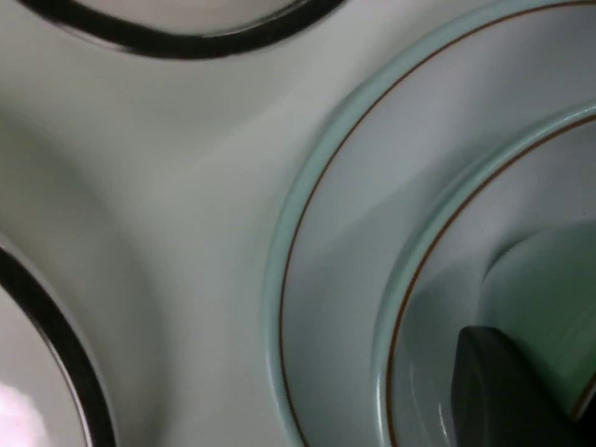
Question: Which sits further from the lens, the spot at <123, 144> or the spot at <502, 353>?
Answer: the spot at <123, 144>

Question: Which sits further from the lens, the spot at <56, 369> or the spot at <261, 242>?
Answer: the spot at <261, 242>

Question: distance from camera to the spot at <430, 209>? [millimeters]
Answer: 165 mm

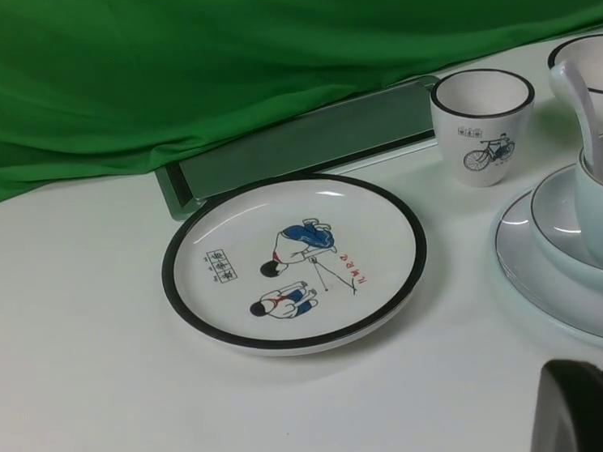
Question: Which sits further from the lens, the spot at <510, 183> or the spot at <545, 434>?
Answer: the spot at <510, 183>

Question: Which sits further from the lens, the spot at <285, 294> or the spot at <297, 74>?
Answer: the spot at <297, 74>

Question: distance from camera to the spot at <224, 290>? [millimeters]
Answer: 523 mm

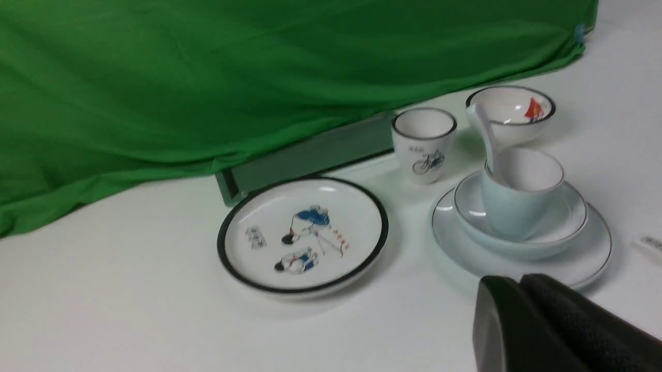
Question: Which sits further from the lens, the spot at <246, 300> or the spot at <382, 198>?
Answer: the spot at <382, 198>

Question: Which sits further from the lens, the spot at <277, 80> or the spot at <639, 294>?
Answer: the spot at <277, 80>

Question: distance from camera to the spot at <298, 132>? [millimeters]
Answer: 694 mm

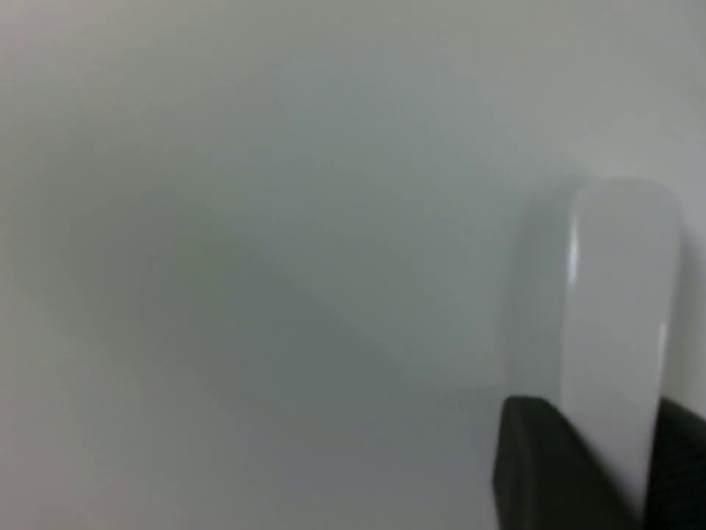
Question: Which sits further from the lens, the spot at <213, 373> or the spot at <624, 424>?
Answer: the spot at <213, 373>

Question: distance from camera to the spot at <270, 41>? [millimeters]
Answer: 121 mm

